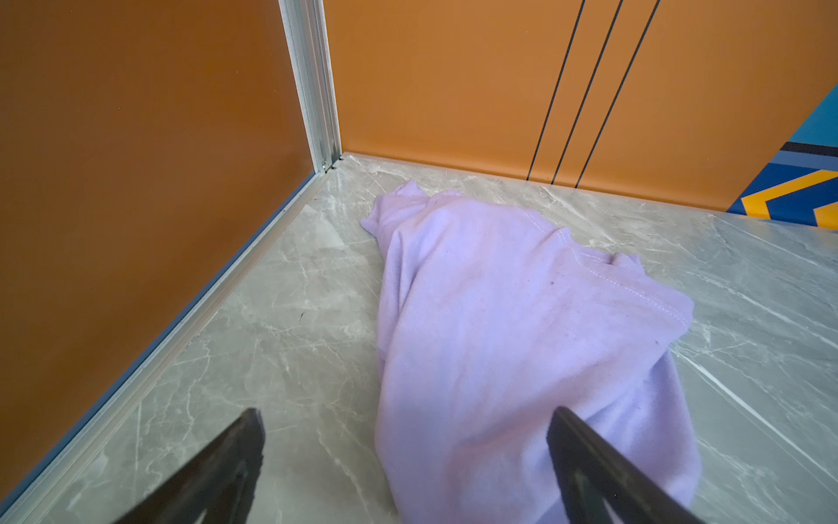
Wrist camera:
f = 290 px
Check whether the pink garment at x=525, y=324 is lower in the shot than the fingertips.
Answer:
No.
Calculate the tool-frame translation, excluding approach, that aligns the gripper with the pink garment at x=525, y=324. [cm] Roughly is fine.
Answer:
9 centimetres right, 5 centimetres down.
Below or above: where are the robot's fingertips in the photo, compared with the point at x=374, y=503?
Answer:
Above.
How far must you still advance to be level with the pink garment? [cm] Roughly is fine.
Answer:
Approximately 11 centimetres.
